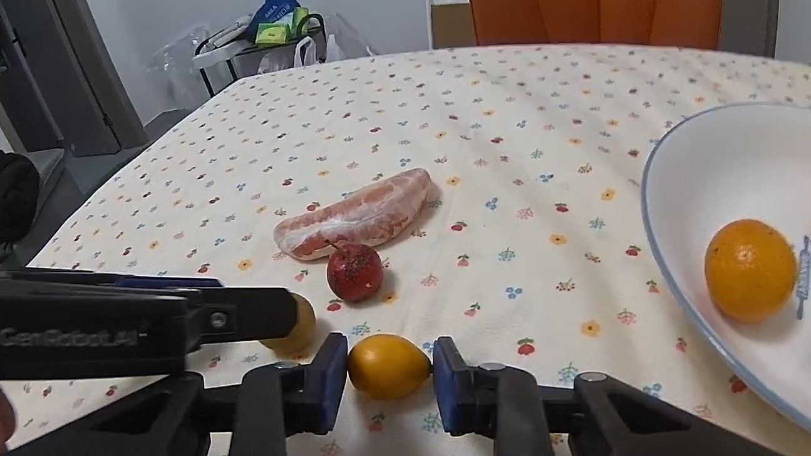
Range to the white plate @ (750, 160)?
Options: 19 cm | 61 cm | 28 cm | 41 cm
19 cm
